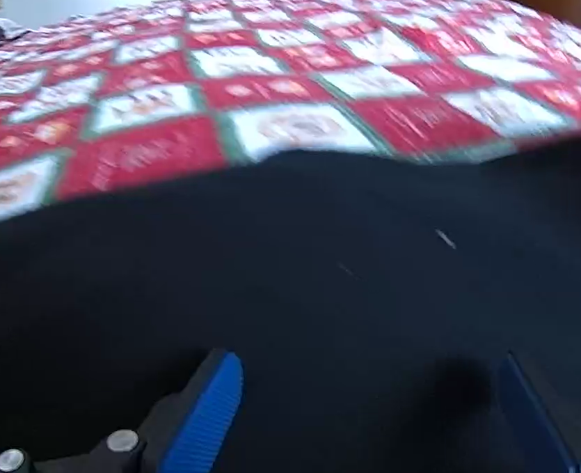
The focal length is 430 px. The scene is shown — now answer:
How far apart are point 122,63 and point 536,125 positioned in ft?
1.443

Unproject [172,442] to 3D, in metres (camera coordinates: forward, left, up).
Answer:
(0.074, 0.024, -0.039)

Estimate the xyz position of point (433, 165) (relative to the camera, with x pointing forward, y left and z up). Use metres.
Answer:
(0.181, -0.063, 0.032)

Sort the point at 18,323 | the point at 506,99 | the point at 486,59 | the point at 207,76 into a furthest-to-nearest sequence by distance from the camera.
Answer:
the point at 486,59, the point at 207,76, the point at 506,99, the point at 18,323

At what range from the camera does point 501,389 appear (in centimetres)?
9.8

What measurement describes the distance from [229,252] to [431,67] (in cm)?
34.4

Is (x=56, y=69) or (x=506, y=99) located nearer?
(x=506, y=99)

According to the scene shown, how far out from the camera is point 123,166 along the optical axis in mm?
222

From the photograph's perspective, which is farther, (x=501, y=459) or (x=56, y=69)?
(x=56, y=69)

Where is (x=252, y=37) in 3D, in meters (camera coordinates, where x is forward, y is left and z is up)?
(0.525, 0.059, 0.264)

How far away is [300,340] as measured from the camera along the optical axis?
0.124m

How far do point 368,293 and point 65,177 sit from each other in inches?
7.29

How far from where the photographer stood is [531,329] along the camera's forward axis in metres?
0.122

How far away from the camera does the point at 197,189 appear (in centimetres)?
16.2

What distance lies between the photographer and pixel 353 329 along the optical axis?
125mm

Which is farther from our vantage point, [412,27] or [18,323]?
[412,27]

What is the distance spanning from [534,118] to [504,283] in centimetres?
21.2

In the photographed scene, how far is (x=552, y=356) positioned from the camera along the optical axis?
11.5 cm

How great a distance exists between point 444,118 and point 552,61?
0.308m

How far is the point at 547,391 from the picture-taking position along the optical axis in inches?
3.06

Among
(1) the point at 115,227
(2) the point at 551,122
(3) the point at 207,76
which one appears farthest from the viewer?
(3) the point at 207,76

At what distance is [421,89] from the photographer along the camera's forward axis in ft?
1.100

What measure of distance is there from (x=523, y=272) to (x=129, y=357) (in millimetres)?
136
